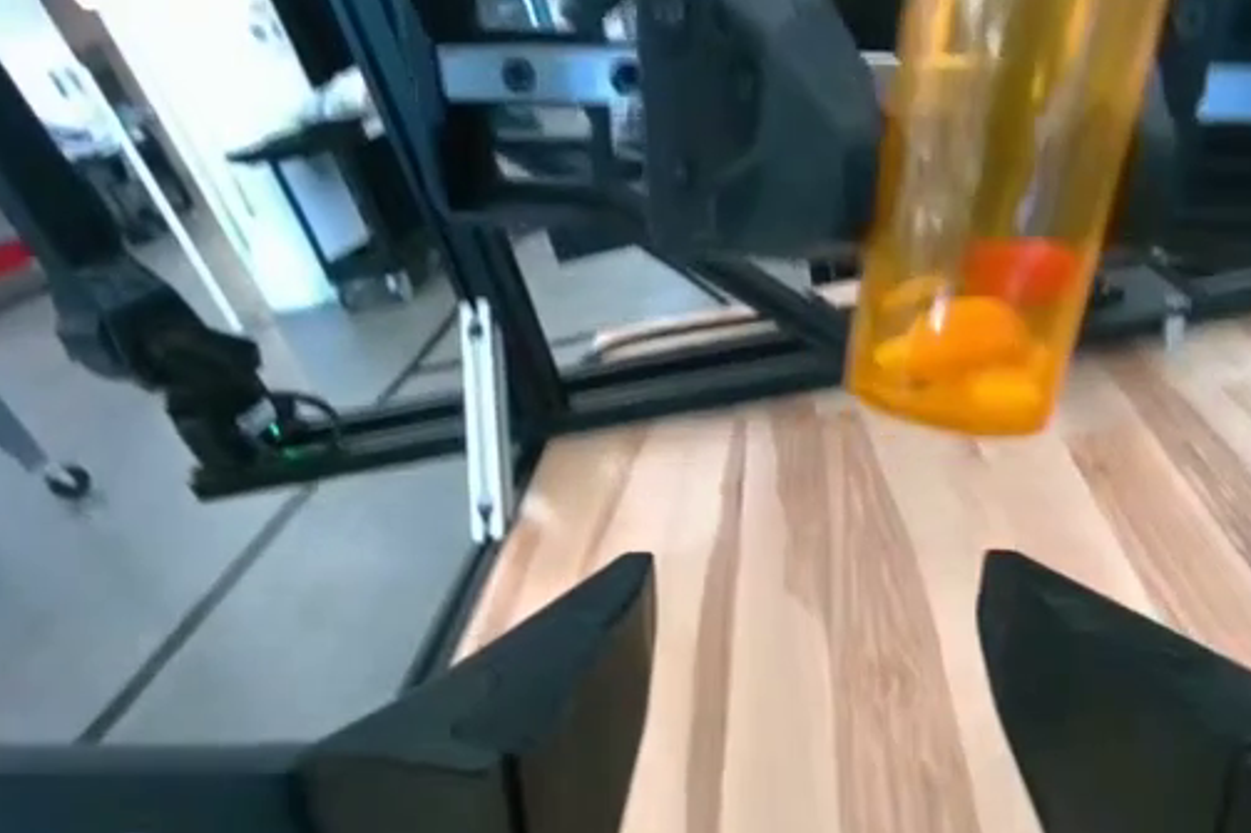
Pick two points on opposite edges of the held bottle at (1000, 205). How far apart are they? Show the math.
Real span: about 2.1 cm
Edges: (877, 184), (1108, 224)
Apparent span = sqrt((1108 - 877)^2 + (224 - 184)^2) = 234 px
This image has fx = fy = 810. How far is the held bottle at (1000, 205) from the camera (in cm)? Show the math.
Distance from the camera = focal length * real span / apparent span = 810 * 2.1 / 234 = 7.3 cm
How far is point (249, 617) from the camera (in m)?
1.965
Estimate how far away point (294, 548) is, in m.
2.193
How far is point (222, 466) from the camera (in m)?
0.587
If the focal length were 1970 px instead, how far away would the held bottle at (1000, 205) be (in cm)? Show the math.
Distance from the camera = focal length * real span / apparent span = 1970 * 2.1 / 234 = 17.7 cm
